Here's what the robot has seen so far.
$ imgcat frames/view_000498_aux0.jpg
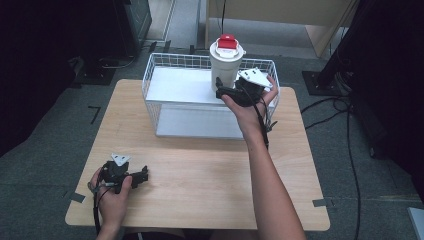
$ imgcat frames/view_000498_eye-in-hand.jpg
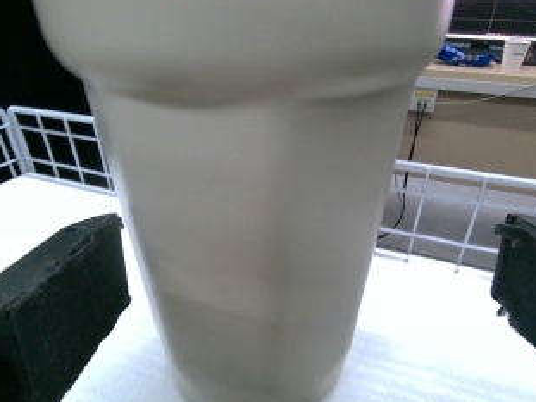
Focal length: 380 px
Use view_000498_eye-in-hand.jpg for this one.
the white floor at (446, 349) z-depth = 15 centimeters.
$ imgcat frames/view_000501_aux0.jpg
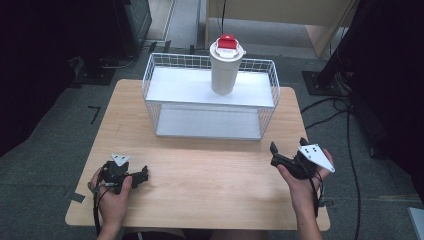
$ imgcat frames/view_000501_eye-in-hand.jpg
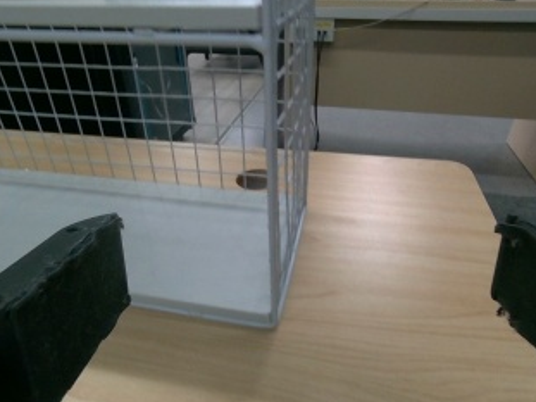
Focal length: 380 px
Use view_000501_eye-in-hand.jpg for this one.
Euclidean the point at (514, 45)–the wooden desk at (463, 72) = 19 centimeters.
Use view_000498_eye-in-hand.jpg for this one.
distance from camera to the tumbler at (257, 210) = 8 centimeters.
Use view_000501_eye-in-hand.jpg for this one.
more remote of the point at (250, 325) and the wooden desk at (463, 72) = The wooden desk at (463, 72).
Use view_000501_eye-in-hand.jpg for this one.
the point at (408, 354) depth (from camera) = 24 centimeters.
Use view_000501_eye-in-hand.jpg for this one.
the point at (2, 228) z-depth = 36 centimeters.
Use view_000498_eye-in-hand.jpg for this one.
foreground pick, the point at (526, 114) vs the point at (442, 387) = The point at (442, 387).
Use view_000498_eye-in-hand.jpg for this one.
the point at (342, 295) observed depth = 10 centimeters.
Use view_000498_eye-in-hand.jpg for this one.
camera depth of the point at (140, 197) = 8 centimeters.
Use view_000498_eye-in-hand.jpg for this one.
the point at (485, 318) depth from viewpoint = 16 centimeters.
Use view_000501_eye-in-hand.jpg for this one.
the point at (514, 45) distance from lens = 134 centimeters.
